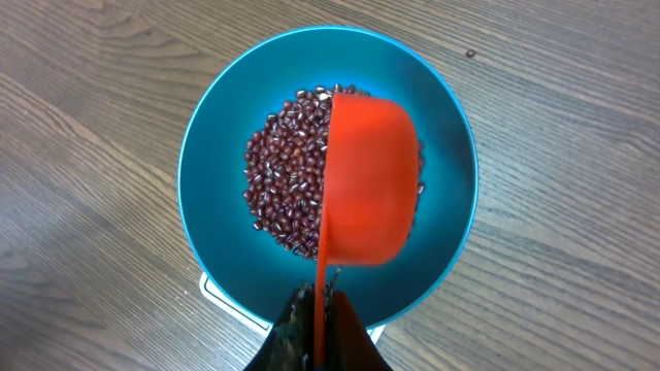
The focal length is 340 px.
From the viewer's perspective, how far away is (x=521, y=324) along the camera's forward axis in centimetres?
24.5

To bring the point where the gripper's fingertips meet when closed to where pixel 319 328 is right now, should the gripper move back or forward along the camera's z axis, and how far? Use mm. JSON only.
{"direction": "back", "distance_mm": 19}

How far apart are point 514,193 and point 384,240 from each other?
0.626 ft

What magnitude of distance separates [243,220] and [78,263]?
22.9 centimetres

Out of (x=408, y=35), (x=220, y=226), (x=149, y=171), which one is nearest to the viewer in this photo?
(x=220, y=226)

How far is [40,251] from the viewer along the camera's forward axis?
1.151 feet

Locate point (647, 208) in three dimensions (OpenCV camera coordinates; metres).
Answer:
(0.221, 0.017, 0.230)

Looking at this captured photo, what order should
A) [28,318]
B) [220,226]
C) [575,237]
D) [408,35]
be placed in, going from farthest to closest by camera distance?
[28,318] → [408,35] → [575,237] → [220,226]

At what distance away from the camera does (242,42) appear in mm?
306

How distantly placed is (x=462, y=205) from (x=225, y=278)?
0.451 feet

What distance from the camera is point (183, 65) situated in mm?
320

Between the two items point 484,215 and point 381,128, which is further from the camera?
point 484,215

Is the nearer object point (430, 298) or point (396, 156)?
point (396, 156)

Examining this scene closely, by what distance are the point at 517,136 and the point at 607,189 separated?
7.0cm

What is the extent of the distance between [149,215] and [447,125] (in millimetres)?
282

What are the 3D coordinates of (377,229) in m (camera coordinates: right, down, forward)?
(0.015, 0.014, 0.101)

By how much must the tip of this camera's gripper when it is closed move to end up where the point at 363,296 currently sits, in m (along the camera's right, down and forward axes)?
(0.022, 0.032, 0.104)

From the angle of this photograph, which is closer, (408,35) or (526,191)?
(526,191)

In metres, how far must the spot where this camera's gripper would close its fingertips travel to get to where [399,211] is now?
0.04

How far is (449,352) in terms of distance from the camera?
0.26m

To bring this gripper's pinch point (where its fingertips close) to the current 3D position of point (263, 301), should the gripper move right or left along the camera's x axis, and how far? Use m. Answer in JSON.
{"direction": "left", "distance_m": 0.037}

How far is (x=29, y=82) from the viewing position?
0.36m

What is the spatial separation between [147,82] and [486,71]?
30.8 cm

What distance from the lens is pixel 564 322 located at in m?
0.24

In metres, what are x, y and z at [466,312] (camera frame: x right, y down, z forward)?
(0.106, 0.098, 0.253)

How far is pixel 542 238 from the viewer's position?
243 mm

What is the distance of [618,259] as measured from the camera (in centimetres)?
23.2
